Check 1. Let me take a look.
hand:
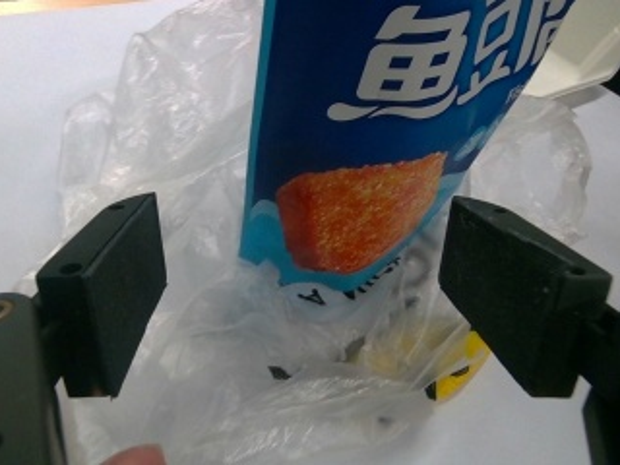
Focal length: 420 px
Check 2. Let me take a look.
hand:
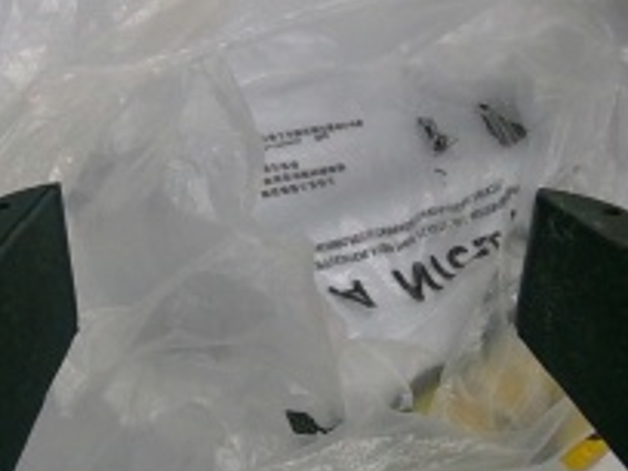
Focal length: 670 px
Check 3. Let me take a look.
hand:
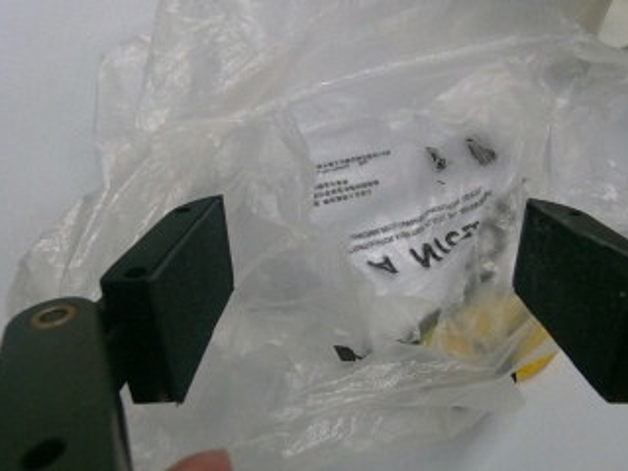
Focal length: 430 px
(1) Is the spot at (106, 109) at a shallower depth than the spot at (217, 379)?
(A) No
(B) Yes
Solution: (A) No
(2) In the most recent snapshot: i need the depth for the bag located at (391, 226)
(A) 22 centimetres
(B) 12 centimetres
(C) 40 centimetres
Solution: (A) 22 centimetres
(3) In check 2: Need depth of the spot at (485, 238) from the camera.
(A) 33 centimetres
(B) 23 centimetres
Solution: (B) 23 centimetres
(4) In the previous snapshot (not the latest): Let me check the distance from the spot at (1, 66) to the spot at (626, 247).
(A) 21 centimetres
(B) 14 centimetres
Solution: (A) 21 centimetres
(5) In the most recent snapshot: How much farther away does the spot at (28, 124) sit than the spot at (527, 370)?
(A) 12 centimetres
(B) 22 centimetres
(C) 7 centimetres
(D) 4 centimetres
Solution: (D) 4 centimetres
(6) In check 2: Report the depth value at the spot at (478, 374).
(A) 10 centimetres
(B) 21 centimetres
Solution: (B) 21 centimetres
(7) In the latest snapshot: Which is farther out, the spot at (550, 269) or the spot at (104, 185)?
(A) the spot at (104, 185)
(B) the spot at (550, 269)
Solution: (A) the spot at (104, 185)
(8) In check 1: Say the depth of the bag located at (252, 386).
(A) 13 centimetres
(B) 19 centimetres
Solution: (B) 19 centimetres
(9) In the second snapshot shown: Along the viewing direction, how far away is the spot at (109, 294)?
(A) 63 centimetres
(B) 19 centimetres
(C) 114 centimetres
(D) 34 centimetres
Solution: (B) 19 centimetres
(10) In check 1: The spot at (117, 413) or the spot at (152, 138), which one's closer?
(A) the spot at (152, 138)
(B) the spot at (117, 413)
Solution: (B) the spot at (117, 413)
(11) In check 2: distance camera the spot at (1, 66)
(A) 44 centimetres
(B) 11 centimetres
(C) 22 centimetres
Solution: (C) 22 centimetres
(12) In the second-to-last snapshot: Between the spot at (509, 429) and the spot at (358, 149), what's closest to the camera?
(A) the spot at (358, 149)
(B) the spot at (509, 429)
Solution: (B) the spot at (509, 429)
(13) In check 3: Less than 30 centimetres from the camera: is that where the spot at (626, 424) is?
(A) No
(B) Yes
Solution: (B) Yes
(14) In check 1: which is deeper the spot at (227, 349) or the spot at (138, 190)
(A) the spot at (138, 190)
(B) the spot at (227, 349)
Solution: (A) the spot at (138, 190)
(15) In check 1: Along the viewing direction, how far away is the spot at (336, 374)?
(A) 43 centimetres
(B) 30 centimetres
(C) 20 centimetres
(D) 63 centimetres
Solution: (C) 20 centimetres
